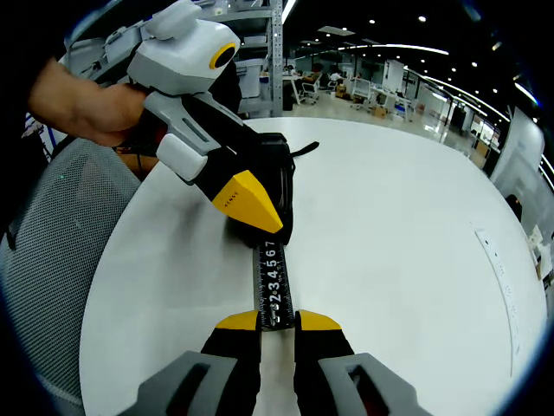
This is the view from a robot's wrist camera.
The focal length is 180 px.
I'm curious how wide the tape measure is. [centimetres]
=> ~2.2 centimeters
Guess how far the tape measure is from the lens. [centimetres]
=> ~13.6 centimeters
